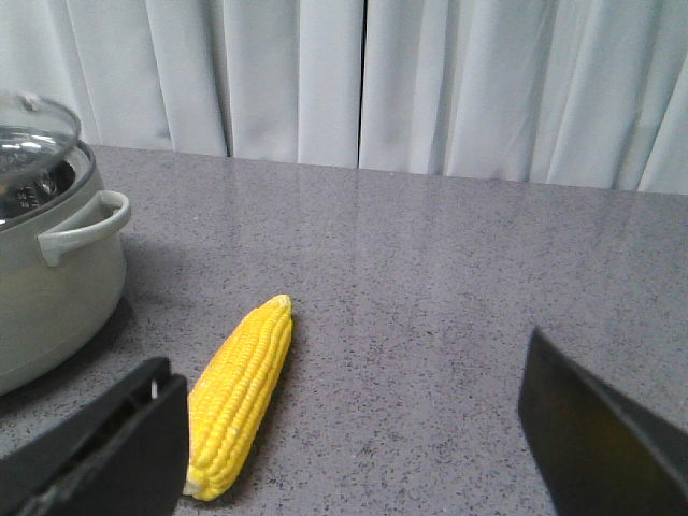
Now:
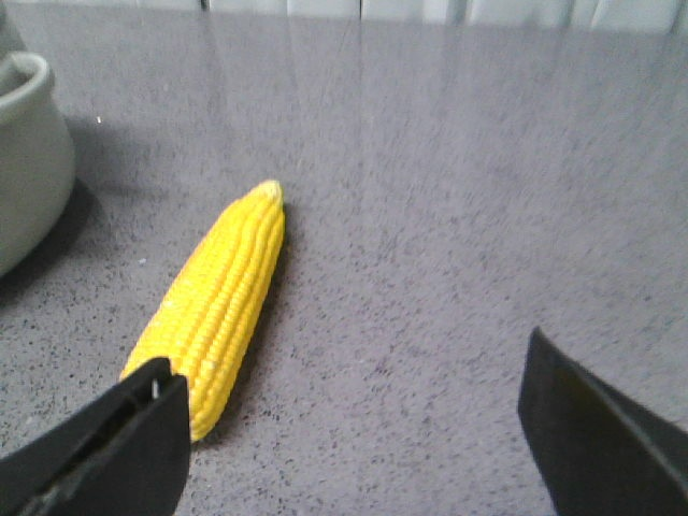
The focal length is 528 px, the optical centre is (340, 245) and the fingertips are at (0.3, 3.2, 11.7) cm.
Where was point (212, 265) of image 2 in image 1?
[237, 356]
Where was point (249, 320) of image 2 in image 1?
[263, 402]
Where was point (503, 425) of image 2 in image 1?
[463, 496]
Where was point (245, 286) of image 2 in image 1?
[262, 373]
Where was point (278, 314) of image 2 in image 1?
[284, 403]
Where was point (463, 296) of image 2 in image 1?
[435, 394]
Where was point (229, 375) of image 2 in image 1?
[246, 443]
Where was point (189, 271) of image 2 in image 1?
[219, 360]
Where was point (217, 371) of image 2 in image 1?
[238, 437]
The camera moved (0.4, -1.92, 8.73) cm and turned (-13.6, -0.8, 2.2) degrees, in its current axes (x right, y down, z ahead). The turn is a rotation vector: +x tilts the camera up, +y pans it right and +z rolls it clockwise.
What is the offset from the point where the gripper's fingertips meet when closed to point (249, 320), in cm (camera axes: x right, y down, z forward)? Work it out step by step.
In image 1: (263, 402)
Lens distortion: small
Corrected for the turn = (263, 402) rotated by (13.6, 0.8, -2.2) degrees = (277, 275)
Parallax in y = 275 - 320 = -45 px
Pixels from centre = 275 - 245 = 30 px
Depth = (focal length * move down - pixels from centre * move ahead) / parallax = (528 * (-1.92) - 30 * 8.73) / (-45) = (-1013.76 - 261.9) / (-45) = -1275.66 / (-45) = 28.3 cm
Right of the camera = (x - centre x) * depth / focal length = (249 - 340) * 28.3 / 528 = -4.9 cm
Down from the camera = (y - centre y) * depth / focal length = (320 - 245) * 28.3 / 528 = 4.0 cm
From the fingertips = (right, down, depth) - fingertips = (-4.9, 4.0, 28.3) - (0.3, 3.2, 11.7) = (-5.2, 0.8, 16.6) cm
Between the fingers? no
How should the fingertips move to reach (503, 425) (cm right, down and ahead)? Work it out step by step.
In image 1: (463, 496)
Lens distortion: small
Corrected for the turn = (463, 496) rotated by (13.6, 0.8, -2.2) degrees = (468, 352)
Parallax in y = 352 - 425 = -73 px
Pixels from centre = 352 - 245 = 107 px
Depth = (focal length * move down - pixels from centre * move ahead) / parallax = (528 * (-1.92) - 107 * 8.73) / (-73) = (-1013.76 - 934.11) / (-73) = -1947.87 / (-73) = 26.7 cm
Right of the camera = (x - centre x) * depth / focal length = (503 - 340) * 26.7 / 528 = 8.2 cm
Down from the camera = (y - centre y) * depth / focal length = (425 - 245) * 26.7 / 528 = 9.1 cm
From the fingertips = (right, down, depth) - fingertips = (8.2, 9.1, 26.7) - (0.3, 3.2, 11.7) = (7.9, 5.9, 15.0) cm
Between the fingers? no
